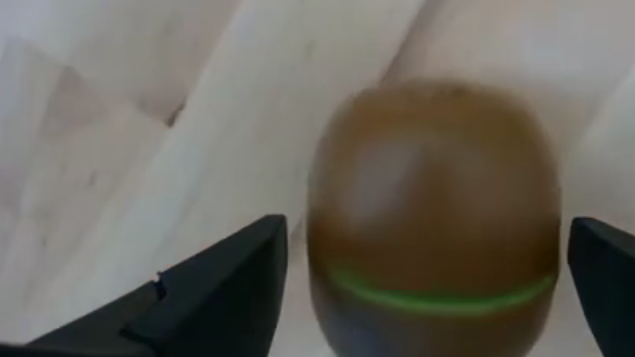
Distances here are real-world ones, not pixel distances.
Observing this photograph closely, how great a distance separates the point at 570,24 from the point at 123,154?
0.136 metres

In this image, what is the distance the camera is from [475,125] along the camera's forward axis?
0.103 metres

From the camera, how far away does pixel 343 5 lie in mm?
145

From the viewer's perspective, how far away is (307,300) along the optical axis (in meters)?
0.164

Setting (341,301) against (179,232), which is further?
(179,232)

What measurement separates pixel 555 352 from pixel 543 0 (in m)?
0.108

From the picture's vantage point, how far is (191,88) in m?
0.156

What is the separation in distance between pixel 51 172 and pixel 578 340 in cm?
17.0

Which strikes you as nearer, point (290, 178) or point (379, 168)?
point (379, 168)

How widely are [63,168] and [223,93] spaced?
5.5 cm

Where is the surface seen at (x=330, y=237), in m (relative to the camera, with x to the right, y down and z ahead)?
(0.003, 0.012, 0.108)

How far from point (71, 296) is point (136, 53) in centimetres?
8.0

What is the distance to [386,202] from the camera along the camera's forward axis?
10.2 cm

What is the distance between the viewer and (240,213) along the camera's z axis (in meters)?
0.162

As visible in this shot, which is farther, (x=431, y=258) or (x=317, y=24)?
(x=317, y=24)

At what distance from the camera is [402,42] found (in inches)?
5.69

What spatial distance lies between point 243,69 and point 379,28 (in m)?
0.041

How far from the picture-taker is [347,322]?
4.25 inches

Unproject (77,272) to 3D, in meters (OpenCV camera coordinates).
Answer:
(-0.074, 0.029, 0.173)

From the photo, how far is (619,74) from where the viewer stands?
13.8 centimetres

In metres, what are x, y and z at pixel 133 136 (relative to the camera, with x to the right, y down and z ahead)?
(-0.054, -0.013, 0.161)
